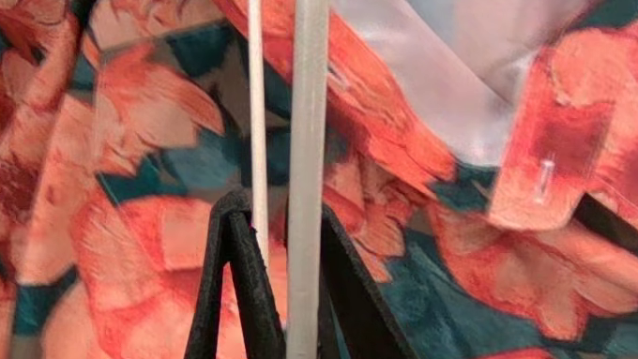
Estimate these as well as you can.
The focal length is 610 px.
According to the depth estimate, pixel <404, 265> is 25.6 cm from the camera.
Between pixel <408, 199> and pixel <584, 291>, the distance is 7.3 cm.
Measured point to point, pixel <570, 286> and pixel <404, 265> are 6.1 cm apart.
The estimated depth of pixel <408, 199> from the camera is 25.9 cm.
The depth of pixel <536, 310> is 24.0 cm.
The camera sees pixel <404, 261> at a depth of 25.6 cm.
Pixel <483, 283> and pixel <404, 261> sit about 3.2 cm from each other.
